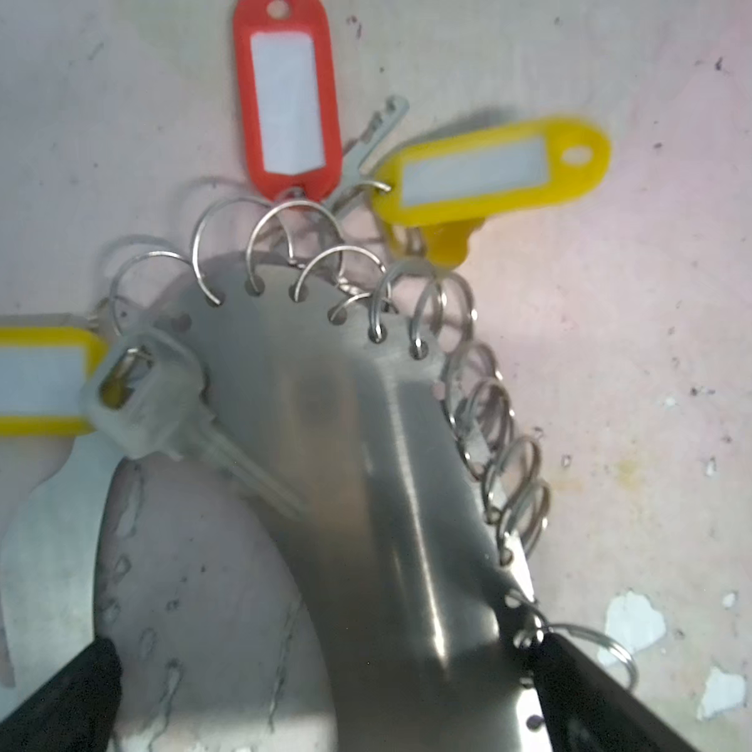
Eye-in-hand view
**In the camera image, which one lacks the other on its left side: the red tag at (282, 29) or the silver key at (140, 398)?**
the silver key

**Which direction, right or left, would you tug the silver key at (140, 398) to get it nearer the middle of the image?**
right

